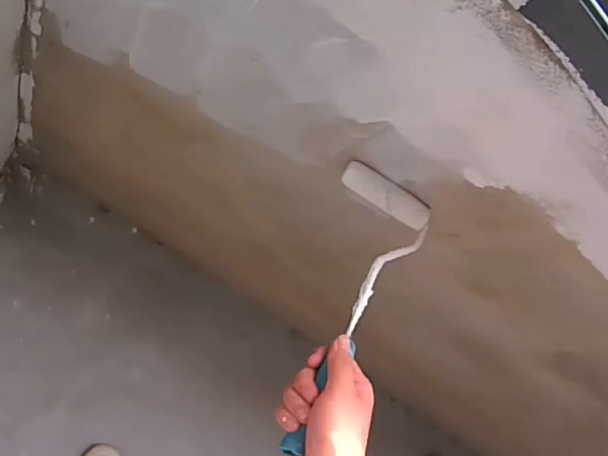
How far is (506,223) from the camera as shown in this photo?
51.6cm

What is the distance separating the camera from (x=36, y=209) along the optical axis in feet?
3.401

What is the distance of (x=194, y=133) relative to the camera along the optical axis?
66.2 centimetres

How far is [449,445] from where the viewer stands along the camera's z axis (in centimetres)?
158.7

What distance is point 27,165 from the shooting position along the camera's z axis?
3.360ft

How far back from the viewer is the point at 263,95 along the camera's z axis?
20.86 inches

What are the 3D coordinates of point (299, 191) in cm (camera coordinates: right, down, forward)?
(-0.5, -4.3, 65.2)

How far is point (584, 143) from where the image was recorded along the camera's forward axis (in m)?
0.373

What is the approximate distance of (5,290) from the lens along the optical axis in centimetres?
99.0

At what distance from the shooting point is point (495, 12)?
325 millimetres
